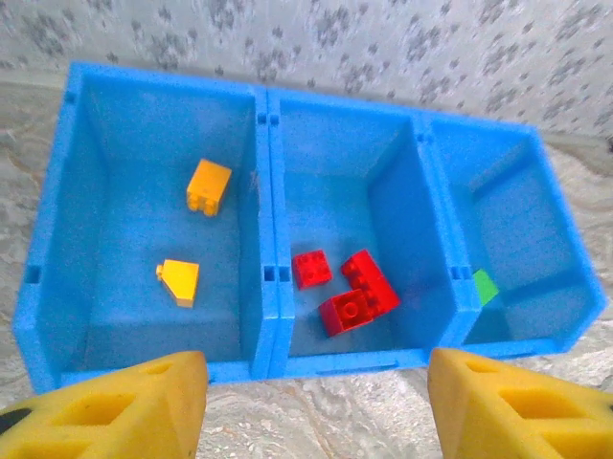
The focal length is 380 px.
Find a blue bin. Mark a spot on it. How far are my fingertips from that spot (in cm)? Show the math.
Where the fingertips would meet: pixel (316, 371), depth ≈ 9.3 cm
Blue bin: pixel (266, 191), depth ≈ 28.6 cm
Forward = object depth − fingertip depth = 28.6 − 9.3 = 19.3 cm
Right of the fingertips ≈ -3.5 cm
Down from the fingertips ≈ -6.4 cm
Distance = √(forward² + right² + down²) = √(19.3² + (-3.5)² + (-6.4)²) = 20.6 cm
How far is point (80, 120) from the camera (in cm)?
28.2
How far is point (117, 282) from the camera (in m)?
0.33
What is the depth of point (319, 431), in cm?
33.3
